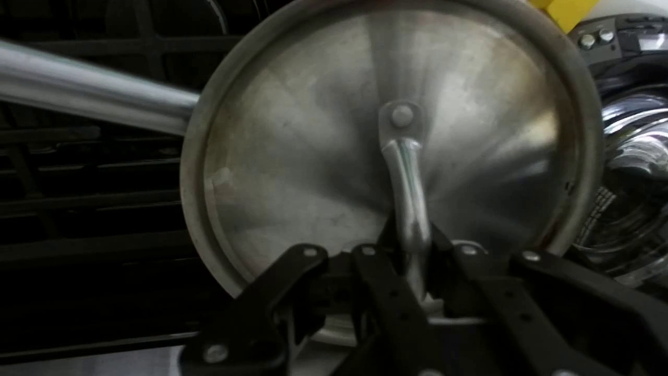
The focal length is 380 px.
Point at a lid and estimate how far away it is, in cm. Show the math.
Location: (286, 186)
Opposite edges: (182, 158), (599, 105)
Size in the image = √((599 - 182)² + (158 - 105)²) = 420 px
Actual size ≈ 17.5 cm
Distance from the camera = focal length × actual size / size in the image = 380 × 17.5 / 420 = 15.8 cm
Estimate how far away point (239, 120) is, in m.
0.160
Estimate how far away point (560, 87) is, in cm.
15.9
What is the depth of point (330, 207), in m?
0.168
